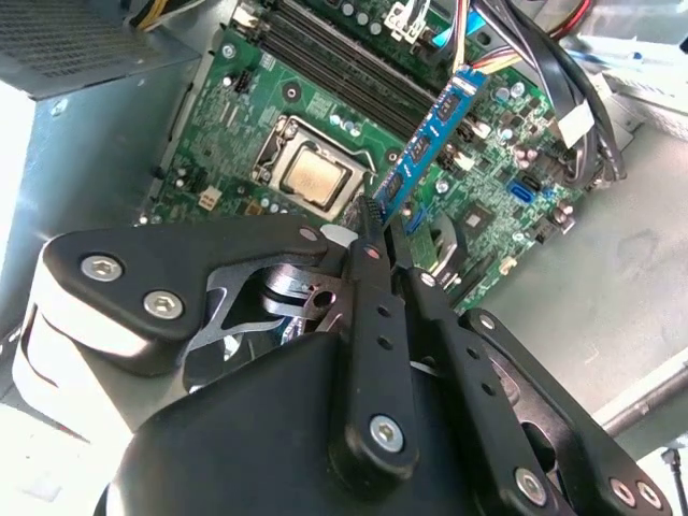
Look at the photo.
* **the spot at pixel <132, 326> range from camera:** 7 centimeters
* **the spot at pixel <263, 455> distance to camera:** 6 centimeters
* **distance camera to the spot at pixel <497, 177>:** 28 centimeters
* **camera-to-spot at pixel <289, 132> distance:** 27 centimeters
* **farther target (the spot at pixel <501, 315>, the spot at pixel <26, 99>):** The spot at pixel <501, 315>
